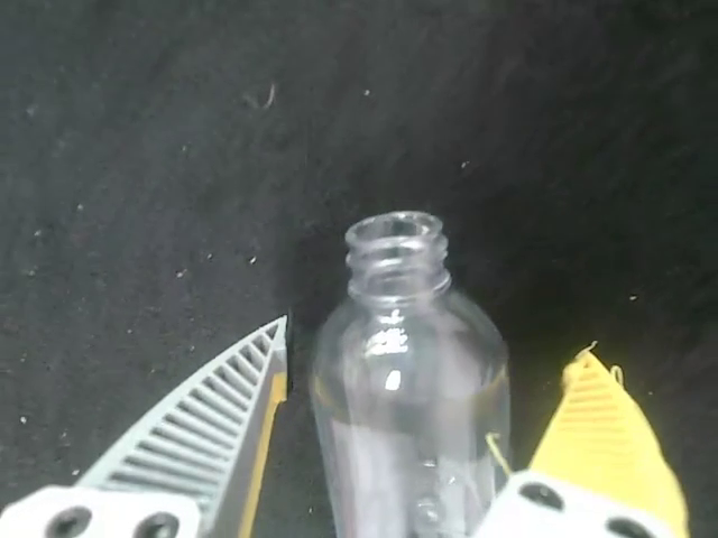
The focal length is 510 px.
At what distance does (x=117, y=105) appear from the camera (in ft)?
0.402

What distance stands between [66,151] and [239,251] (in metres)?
0.049

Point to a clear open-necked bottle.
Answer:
(410, 371)

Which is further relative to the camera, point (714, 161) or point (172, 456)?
point (714, 161)

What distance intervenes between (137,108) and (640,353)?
0.453ft

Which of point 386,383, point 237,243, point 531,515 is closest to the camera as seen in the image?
point 531,515

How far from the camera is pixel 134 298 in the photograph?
141mm

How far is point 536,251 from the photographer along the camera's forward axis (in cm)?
12.4

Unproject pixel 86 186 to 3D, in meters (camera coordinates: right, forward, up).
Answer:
(-0.066, 0.131, 0.020)

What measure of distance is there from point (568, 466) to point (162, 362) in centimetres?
11.0

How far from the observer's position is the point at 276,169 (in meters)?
0.124

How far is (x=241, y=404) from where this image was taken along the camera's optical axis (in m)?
0.102

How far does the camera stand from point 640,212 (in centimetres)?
11.7

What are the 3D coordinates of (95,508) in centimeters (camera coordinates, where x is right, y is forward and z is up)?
(-3.5, 7.1, -3.4)

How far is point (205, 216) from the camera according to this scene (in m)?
0.130

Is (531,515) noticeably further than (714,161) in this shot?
No

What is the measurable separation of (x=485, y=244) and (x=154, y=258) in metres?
0.086

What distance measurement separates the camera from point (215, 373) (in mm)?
108
